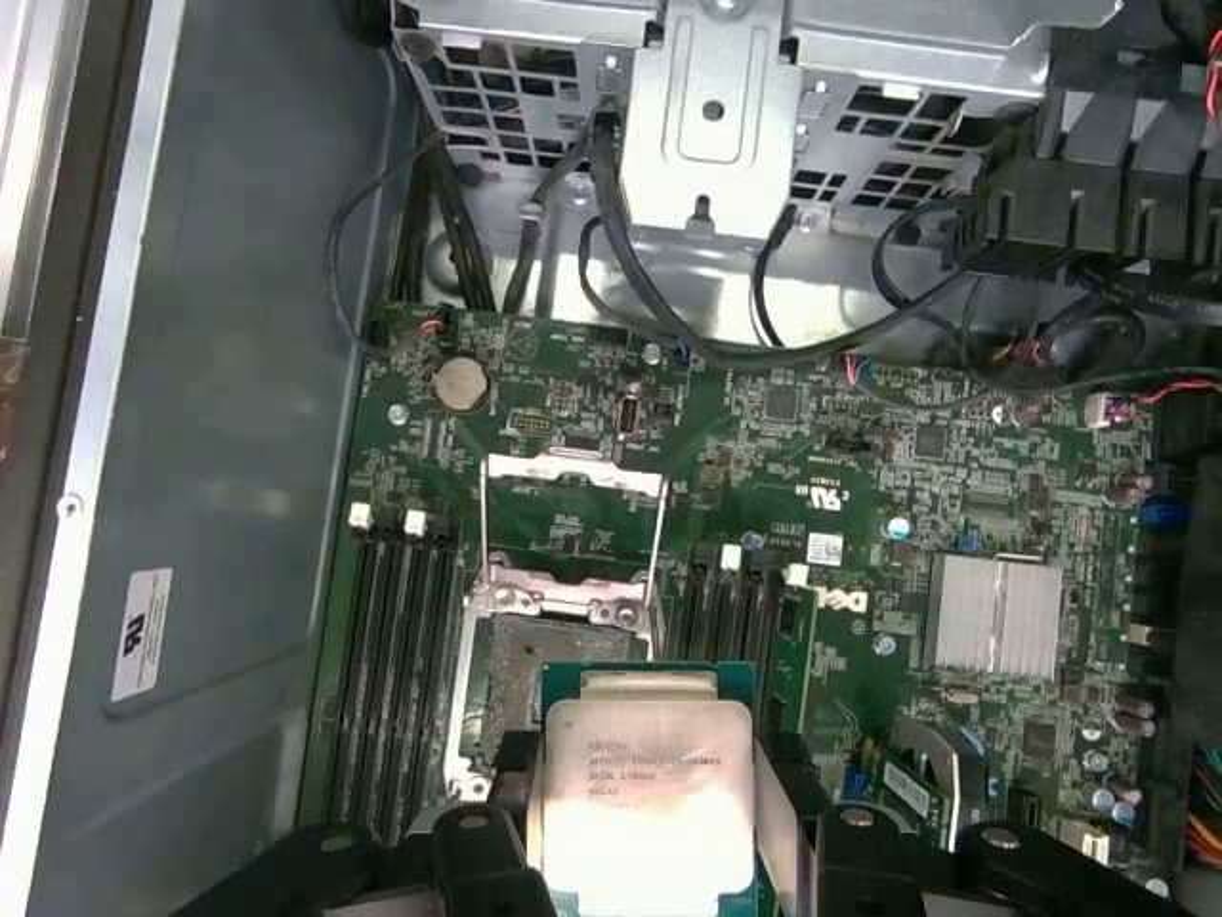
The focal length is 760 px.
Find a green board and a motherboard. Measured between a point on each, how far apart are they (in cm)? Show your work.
Green board: pixel (783, 463), depth ≈ 28.9 cm
Motherboard: pixel (569, 491), depth ≈ 29.0 cm
Gap in the image plane ≈ 8.2 cm
Depth gap = 29.0 − 28.9 = 0.1 cm
Straight-line distance = √(gap in the image plane² + depth gap²) = √(8.2² + 0.1²) = 8.2 cm
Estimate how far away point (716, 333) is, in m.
0.307
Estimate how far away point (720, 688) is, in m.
0.166
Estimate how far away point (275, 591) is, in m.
0.249
